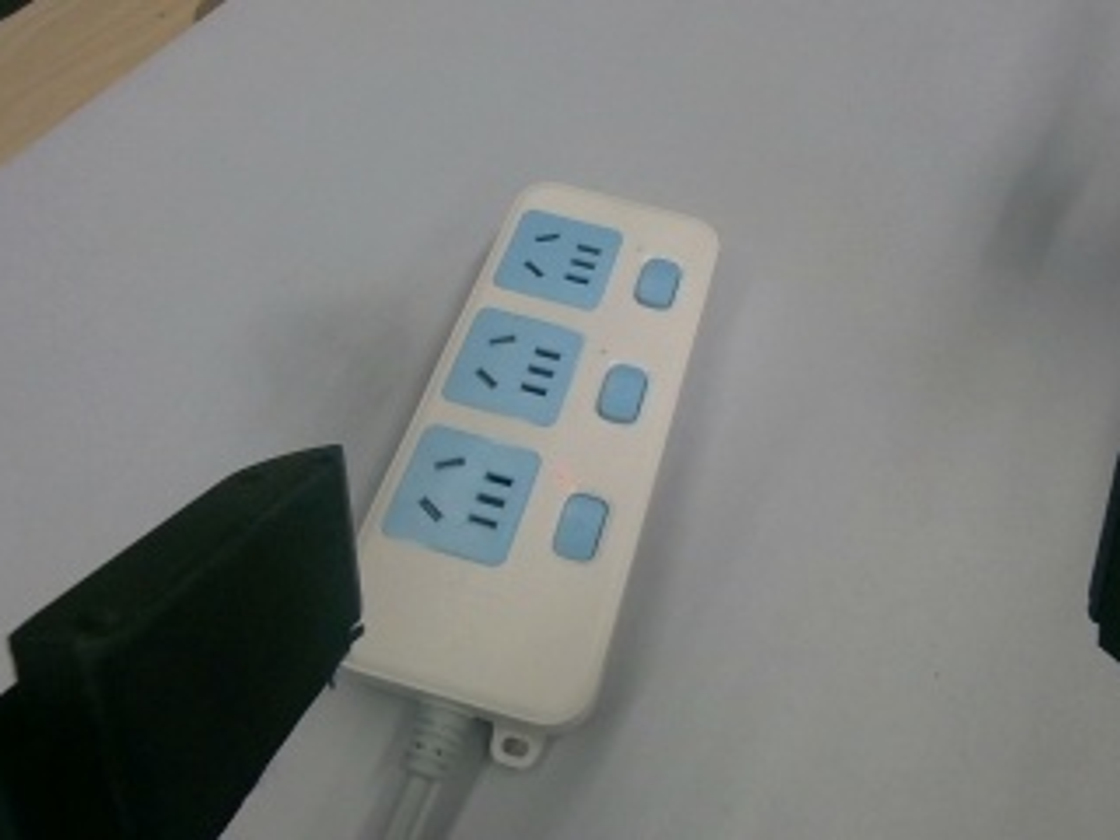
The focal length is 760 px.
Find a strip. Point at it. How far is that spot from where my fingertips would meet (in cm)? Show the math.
Where the fingertips would meet: pixel (723, 463), depth ≈ 11.2 cm
Strip: pixel (537, 449), depth ≈ 21.0 cm
Forward = object depth - fingertip depth = 21.0 - 11.2 = 9.8 cm
Right of the fingertips ≈ -4.2 cm
Down from the fingertips ≈ 0.2 cm
Total distance = √(forward² + right² + down²) = √(9.8² + (-4.2)² + 0.2²) = 10.7 cm
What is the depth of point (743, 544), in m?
0.232
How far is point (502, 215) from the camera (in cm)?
28.6
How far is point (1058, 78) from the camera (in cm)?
34.6
